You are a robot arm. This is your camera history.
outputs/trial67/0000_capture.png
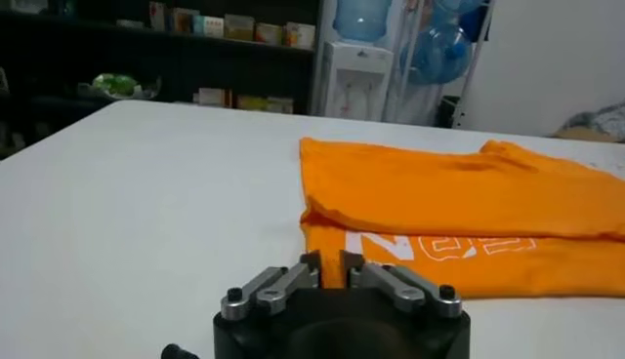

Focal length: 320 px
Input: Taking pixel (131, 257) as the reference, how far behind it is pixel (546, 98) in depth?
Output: 184.5 cm
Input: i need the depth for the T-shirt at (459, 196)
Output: 38.5 cm
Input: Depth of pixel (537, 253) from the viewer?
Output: 29.6 cm
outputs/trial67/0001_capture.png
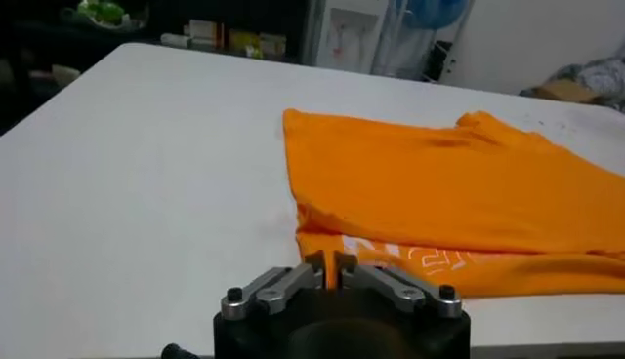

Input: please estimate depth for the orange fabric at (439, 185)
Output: 40.9 cm
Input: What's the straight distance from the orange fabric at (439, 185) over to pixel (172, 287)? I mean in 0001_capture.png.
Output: 32.5 cm
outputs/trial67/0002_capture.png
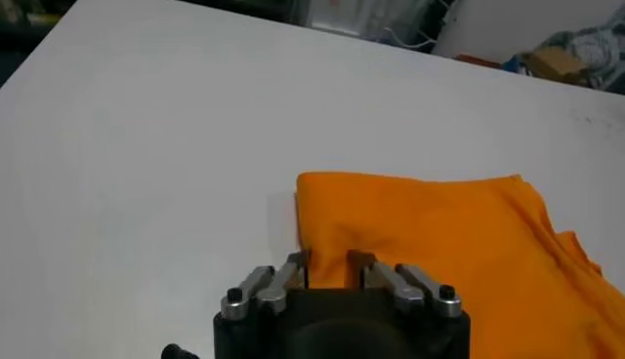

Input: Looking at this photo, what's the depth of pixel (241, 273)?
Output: 21.9 cm
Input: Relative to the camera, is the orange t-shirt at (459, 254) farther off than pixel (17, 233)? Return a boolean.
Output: True
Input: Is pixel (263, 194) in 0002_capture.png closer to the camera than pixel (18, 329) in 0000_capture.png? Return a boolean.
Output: False
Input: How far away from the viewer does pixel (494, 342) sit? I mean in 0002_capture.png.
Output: 24.1 cm
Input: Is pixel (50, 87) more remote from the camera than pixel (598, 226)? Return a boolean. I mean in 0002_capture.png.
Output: False
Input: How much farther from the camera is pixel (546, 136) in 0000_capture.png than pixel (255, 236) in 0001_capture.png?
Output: 190.1 cm
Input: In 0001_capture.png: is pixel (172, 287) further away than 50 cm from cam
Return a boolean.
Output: False
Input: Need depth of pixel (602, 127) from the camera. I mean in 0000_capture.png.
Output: 201.7 cm
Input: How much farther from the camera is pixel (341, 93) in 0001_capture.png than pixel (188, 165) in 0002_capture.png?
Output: 33.5 cm
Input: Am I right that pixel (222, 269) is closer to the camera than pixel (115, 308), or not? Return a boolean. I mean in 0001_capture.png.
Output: False
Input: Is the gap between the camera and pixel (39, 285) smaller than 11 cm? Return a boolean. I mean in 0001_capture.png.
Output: False
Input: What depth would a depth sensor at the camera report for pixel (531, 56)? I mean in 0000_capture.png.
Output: 195.3 cm
